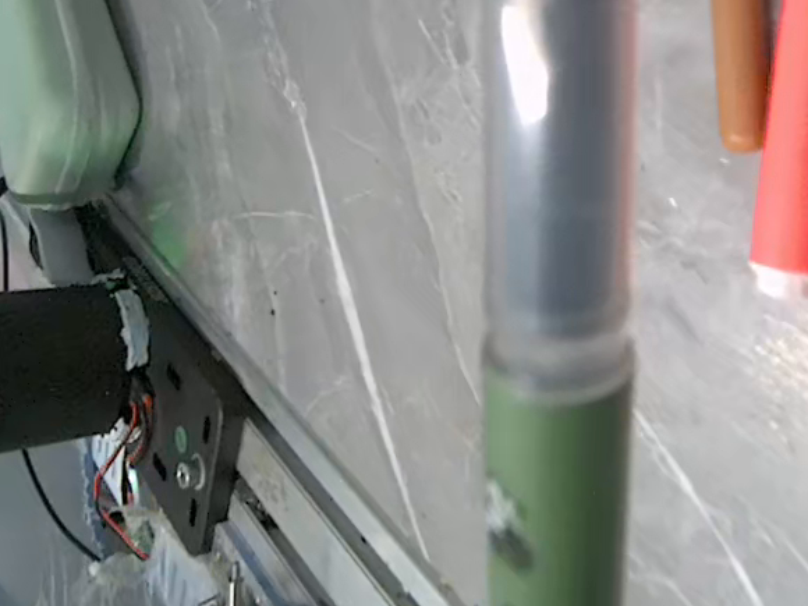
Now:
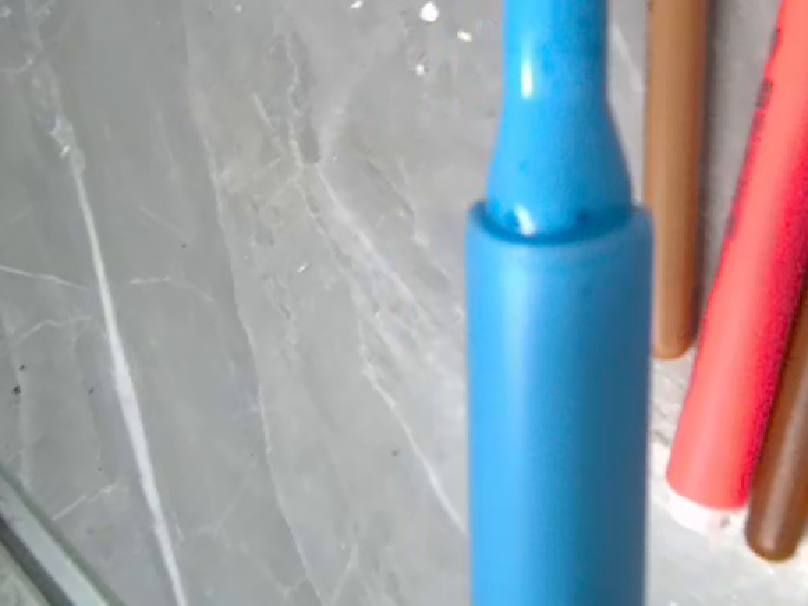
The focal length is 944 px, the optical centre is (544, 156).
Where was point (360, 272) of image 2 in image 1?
hidden
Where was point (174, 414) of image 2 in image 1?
[379, 306]
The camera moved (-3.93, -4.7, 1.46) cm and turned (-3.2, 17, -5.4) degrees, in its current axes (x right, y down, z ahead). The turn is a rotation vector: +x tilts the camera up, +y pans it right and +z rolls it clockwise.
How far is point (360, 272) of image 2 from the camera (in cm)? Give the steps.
Same point in image 1: hidden, so can't triangulate
Depth ≈ 22.5 cm
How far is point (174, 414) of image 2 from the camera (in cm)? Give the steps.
Same point in image 1: (379, 306)
Lens distortion: small, but non-square pixels can throw off triangulation
Depth ≈ 25.6 cm
